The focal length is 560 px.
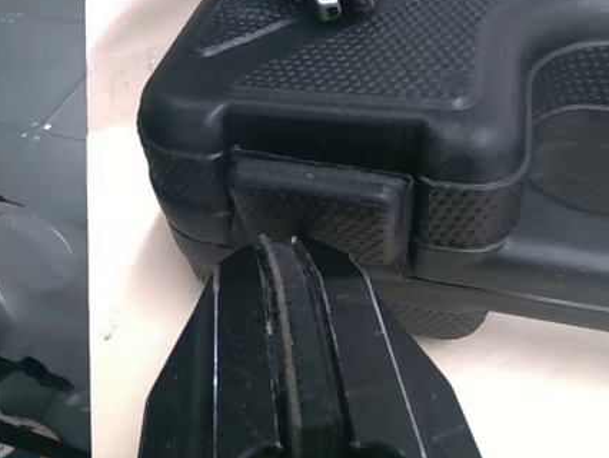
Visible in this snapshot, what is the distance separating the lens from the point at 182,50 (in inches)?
4.12

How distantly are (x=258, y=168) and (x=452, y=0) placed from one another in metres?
0.045

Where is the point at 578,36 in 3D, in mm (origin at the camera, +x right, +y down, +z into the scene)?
(47, -33, 100)

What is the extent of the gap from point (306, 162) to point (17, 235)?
0.288m

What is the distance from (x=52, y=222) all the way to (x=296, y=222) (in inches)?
12.32

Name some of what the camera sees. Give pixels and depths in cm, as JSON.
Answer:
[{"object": "small latch", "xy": [320, 203], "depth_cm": 9.4}]

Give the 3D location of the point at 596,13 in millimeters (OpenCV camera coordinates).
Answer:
(50, -37, 98)

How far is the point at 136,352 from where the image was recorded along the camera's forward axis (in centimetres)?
13.6

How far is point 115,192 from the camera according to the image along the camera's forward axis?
17.0 centimetres

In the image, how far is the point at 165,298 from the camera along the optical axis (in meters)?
0.144

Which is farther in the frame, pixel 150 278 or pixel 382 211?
pixel 150 278

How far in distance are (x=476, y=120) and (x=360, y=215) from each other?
23mm

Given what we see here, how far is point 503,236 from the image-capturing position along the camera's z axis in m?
0.100

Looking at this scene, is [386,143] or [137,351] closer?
[386,143]

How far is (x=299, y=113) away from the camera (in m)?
0.090

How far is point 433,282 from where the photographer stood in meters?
0.108

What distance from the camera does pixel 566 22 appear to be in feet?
0.322

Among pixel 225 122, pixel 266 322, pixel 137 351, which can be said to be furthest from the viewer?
pixel 137 351
